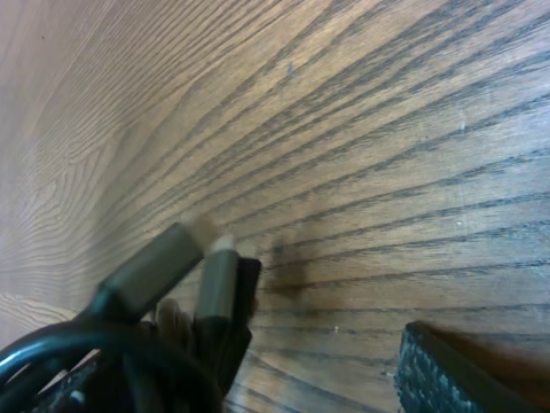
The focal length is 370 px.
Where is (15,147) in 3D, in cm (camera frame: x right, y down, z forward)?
(-36.7, -8.4, 53.4)

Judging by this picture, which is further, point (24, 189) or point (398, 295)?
point (24, 189)

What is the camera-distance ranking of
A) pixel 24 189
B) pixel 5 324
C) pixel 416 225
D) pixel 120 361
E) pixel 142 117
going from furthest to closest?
pixel 5 324 → pixel 24 189 → pixel 142 117 → pixel 416 225 → pixel 120 361

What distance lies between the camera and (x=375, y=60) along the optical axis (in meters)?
0.103

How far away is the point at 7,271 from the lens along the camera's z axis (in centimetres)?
59.7

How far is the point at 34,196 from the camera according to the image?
0.442 meters

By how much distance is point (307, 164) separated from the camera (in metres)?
0.123

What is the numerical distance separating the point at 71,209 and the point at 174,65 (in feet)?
0.657

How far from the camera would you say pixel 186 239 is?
0.098m

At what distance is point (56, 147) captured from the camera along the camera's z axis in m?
0.364

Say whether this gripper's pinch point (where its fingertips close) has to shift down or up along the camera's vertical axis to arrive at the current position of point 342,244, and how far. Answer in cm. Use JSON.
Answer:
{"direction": "up", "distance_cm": 2.3}

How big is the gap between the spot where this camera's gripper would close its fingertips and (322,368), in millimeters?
32

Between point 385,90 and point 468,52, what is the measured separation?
0.022m

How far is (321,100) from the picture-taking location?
118 mm

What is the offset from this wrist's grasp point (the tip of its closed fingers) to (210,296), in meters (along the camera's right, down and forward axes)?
(-0.022, -0.008, 0.014)

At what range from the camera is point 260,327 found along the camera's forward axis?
0.463 ft

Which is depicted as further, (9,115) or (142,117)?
(9,115)

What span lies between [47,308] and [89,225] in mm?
173

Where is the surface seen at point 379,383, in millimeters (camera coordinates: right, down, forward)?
(30, 50, 103)

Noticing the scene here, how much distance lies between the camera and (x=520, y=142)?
3.04 inches

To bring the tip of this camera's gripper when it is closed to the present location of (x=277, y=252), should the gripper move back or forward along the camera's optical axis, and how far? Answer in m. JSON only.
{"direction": "forward", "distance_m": 0.039}

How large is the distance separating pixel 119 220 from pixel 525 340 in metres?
0.229

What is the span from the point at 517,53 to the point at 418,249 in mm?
50

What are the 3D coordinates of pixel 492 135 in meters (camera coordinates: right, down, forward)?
(0.049, -0.016, 0.081)

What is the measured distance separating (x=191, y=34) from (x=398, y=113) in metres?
0.120

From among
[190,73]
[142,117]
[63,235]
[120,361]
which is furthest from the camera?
[63,235]
